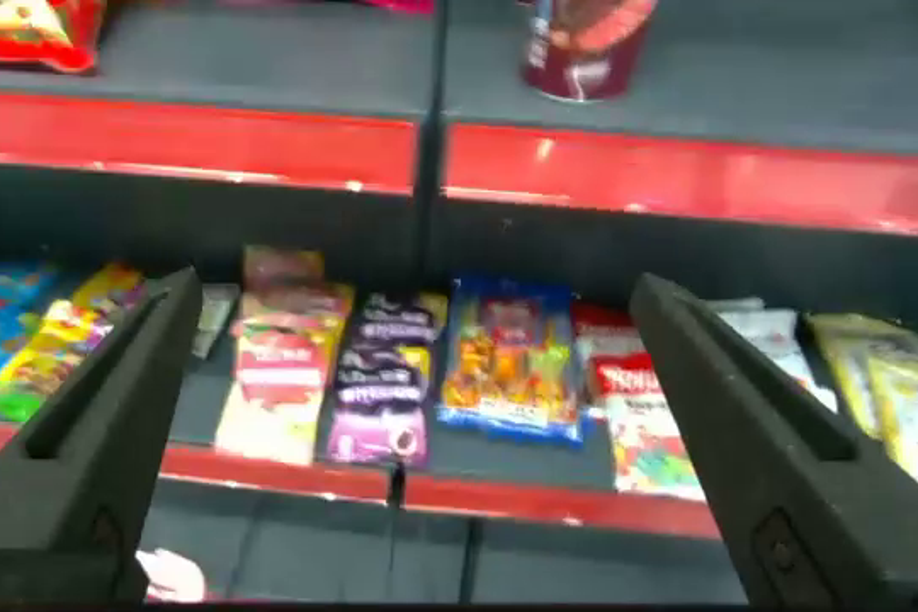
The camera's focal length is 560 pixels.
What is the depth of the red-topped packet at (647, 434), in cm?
62.4
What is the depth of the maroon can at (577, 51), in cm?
30.3
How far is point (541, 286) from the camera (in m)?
0.741
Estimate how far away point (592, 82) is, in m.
0.314
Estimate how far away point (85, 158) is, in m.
0.329
